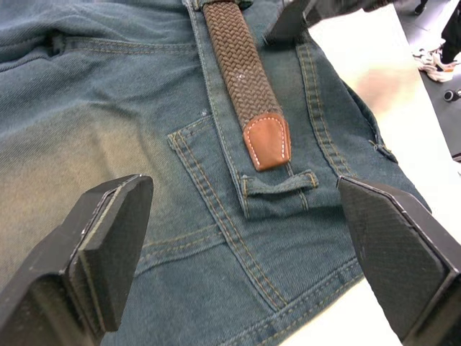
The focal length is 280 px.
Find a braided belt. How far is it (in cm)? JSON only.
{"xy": [240, 73], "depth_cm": 20.1}
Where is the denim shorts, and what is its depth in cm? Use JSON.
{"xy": [109, 130], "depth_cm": 17.9}
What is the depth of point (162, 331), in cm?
14.9
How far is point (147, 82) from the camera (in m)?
0.195
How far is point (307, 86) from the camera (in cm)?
21.3
